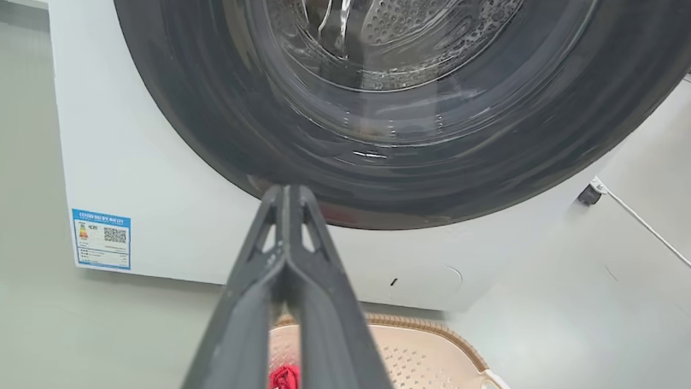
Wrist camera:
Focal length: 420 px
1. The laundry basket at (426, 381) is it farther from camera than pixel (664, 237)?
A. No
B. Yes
A
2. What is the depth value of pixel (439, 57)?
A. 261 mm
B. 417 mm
B
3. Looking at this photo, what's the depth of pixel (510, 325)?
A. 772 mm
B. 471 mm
A
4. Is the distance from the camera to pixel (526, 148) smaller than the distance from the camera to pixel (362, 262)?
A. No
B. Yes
B
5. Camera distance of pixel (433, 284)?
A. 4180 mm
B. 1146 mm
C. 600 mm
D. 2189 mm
C
